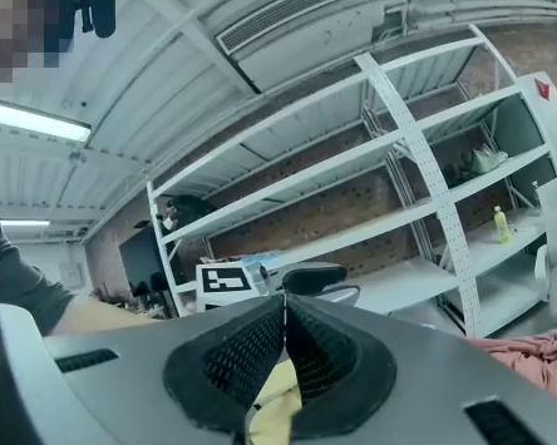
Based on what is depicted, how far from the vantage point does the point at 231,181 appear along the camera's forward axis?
1958mm

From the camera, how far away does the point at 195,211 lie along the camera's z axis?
5.083ft

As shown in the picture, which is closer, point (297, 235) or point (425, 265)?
point (425, 265)

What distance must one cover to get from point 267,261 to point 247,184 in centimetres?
102.7

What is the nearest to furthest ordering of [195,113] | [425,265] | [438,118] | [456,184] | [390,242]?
[438,118]
[456,184]
[425,265]
[390,242]
[195,113]

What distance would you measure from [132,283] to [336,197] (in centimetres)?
273.7

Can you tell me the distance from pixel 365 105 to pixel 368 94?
151 millimetres

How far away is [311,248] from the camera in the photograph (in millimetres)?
1050

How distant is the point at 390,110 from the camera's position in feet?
2.835

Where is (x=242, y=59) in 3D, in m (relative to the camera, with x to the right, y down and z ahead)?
(-0.319, -1.367, 1.263)

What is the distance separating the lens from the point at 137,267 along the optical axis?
2070 mm

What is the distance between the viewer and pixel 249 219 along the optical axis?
76.28 inches

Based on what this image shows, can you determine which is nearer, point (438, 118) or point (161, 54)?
point (438, 118)

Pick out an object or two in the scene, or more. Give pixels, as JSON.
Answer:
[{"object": "yellow fabric", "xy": [272, 408]}]

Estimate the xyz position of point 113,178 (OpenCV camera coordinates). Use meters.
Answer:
(-2.835, -0.692, 2.624)

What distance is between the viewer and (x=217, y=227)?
5.633 ft

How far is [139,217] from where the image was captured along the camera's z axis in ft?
8.922

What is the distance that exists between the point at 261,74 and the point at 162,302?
2.869 metres
